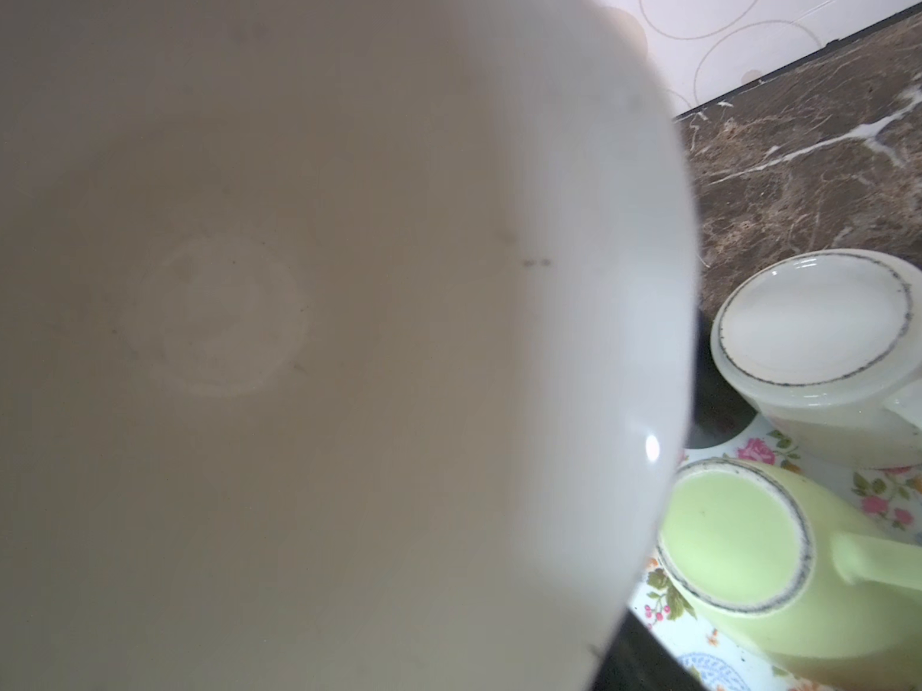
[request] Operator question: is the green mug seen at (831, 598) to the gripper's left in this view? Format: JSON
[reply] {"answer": false}
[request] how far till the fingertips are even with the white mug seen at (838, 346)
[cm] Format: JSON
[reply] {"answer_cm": 9.6}
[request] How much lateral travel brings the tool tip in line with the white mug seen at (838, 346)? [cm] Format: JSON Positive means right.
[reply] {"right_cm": 19.2}
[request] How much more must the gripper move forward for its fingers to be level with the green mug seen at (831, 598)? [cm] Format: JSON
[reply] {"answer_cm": 2.6}
